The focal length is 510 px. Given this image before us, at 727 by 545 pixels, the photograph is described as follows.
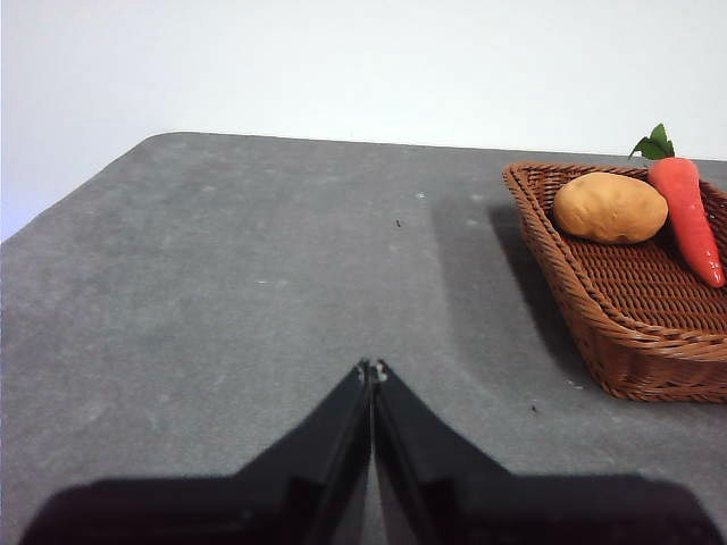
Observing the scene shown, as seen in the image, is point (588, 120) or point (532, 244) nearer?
point (532, 244)

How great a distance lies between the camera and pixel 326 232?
48.3 cm

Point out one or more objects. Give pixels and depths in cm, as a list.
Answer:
- basket [648, 329]: 26.4 cm

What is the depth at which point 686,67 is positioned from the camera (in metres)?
0.708

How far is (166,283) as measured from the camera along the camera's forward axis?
39.0 centimetres

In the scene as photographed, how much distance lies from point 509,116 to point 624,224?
344 millimetres

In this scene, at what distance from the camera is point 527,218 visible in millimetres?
394

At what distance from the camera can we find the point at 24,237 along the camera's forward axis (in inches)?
17.25

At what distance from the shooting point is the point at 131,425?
272mm

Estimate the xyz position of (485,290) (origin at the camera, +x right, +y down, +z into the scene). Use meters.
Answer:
(0.091, 0.013, 0.411)

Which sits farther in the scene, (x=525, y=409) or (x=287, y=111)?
(x=287, y=111)

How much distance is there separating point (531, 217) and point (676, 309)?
0.408 ft

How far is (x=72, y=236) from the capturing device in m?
0.445

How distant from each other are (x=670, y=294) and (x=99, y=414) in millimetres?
398

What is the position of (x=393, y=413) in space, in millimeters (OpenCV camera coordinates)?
(4, 27, 99)

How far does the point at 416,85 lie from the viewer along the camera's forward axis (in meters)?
0.707

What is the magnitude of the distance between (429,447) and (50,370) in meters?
0.294

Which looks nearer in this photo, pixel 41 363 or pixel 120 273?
pixel 41 363
